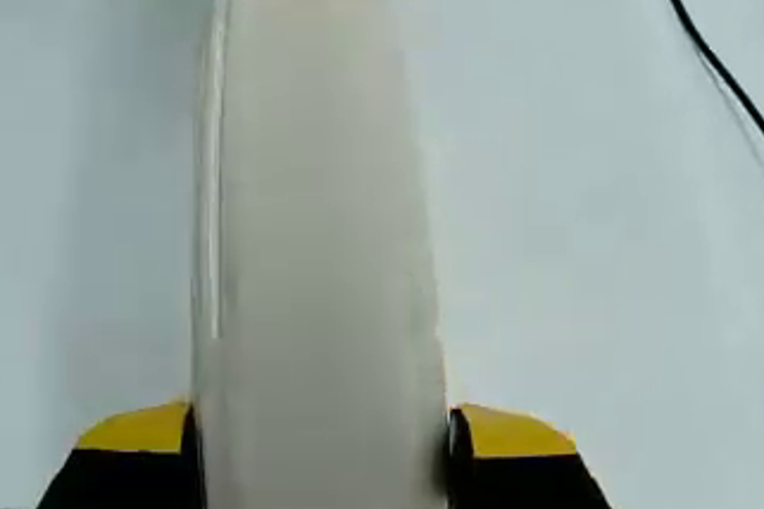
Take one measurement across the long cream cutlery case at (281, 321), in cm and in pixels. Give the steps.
Physical span ~ 5.5 cm
Opposite edges: (194, 327), (436, 312)
Apparent span = sqrt((436 - 194)**2 + (327 - 312)**2) = 242 px
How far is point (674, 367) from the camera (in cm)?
16.6
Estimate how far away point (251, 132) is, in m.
0.118
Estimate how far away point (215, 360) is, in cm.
10.1
